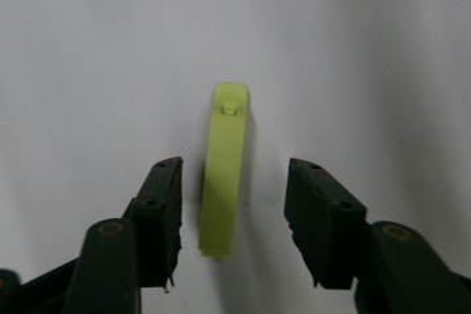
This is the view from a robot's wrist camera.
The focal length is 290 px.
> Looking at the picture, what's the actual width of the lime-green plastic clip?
Around 1.3 centimetres
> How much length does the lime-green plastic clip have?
Around 6.7 centimetres
